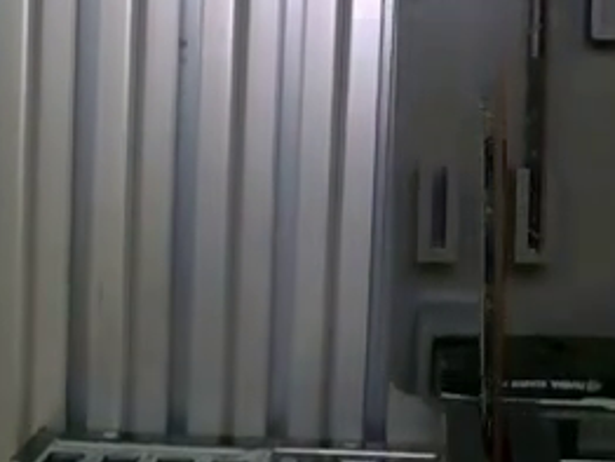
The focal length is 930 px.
Point (228, 263) has a depth from the camera of 37.3 centimetres.
From the viewpoint of this photo, point (376, 120) is 35.9 centimetres away.
Point (144, 331) lies at roughly 38.0 centimetres from the camera.
The z-distance from the camera to point (341, 439) is 38.2 centimetres.
